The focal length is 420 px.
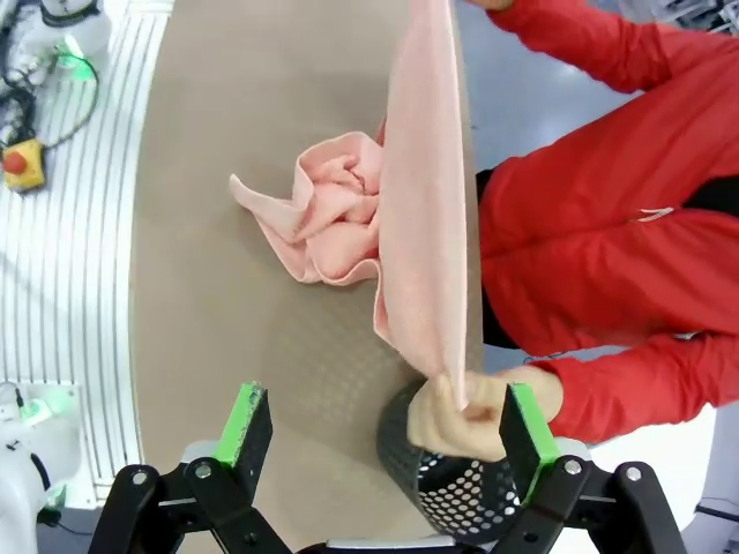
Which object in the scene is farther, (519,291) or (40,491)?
(519,291)

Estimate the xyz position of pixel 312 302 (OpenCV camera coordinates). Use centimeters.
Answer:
(-9.1, 2.9, 64.8)

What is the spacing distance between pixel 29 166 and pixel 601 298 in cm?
97.7

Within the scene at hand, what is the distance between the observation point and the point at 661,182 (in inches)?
18.60

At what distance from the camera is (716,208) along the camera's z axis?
0.406 m

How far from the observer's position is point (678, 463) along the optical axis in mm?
1063

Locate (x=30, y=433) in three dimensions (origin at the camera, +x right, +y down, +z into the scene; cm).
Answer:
(-53.0, 23.2, 46.7)

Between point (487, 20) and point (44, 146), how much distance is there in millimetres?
2337

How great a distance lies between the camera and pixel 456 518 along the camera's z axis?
593 mm

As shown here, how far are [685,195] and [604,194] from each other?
0.427 ft

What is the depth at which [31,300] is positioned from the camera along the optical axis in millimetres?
586

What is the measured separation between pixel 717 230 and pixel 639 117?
0.205 m

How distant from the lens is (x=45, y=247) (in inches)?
23.72

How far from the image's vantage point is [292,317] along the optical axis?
2.080 feet

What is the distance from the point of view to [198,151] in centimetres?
59.2

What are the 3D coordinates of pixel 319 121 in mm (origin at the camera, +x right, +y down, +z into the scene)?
(-87, -276, 672)

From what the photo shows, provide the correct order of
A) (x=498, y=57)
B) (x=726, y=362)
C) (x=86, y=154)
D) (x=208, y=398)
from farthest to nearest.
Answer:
(x=498, y=57), (x=86, y=154), (x=208, y=398), (x=726, y=362)

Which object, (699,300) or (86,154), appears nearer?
(699,300)

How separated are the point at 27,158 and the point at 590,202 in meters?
0.948

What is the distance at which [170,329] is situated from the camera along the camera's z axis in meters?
0.562

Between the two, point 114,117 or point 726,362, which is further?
point 114,117

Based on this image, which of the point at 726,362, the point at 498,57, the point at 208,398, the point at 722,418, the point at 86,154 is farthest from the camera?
the point at 498,57

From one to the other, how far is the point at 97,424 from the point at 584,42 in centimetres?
98.8
